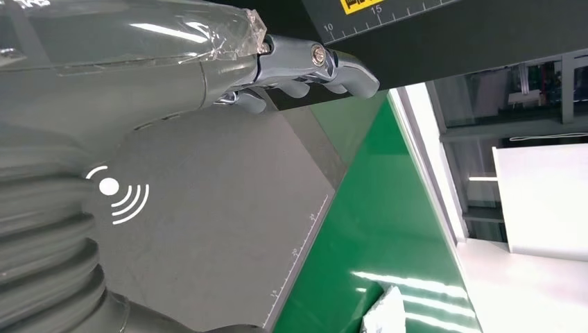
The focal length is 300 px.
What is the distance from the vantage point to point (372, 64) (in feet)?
0.755

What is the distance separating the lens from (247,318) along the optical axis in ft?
0.959

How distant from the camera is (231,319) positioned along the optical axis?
27.8 cm
